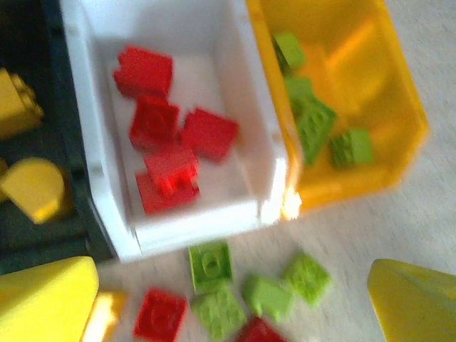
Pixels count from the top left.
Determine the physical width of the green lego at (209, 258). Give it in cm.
3.1 cm

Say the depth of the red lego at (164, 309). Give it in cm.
20.1 cm

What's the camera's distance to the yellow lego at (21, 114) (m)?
0.199 m

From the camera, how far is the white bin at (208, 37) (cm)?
24.3 cm

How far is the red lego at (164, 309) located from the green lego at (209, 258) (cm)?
4.9 cm

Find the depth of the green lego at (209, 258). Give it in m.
0.215 m

